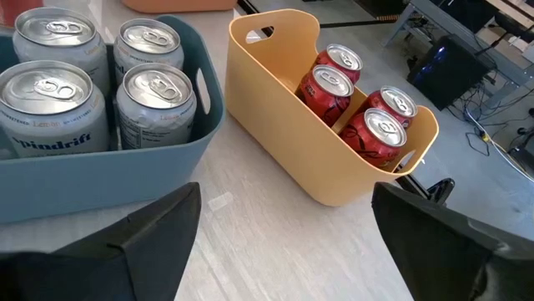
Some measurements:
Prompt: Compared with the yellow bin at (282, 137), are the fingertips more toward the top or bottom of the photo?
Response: bottom

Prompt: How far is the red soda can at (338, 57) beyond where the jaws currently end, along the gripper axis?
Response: 0.287 metres

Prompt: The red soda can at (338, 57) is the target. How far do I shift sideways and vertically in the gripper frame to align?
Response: 0.085 metres to the right and 0.044 metres up

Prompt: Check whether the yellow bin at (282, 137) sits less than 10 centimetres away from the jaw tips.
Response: no

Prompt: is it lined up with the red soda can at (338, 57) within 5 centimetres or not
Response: no

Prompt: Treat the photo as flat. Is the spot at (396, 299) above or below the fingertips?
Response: below

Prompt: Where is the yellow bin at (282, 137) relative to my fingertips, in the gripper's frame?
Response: 0.009 metres to the right, 0.050 metres down and 0.228 metres forward

